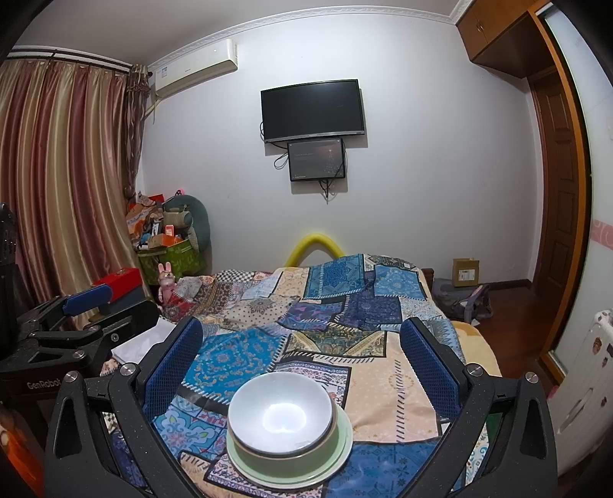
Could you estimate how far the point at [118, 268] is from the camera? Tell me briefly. I'd estimate 4.8 ft.
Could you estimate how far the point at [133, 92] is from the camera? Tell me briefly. I'd estimate 4.7 ft.
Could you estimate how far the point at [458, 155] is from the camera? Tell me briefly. I'd estimate 4.6 ft.
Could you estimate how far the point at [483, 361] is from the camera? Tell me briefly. I'd estimate 1.1 ft.
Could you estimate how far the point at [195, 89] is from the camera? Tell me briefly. I'd estimate 5.2 ft.
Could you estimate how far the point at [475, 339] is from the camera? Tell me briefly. I'd estimate 1.3 ft.
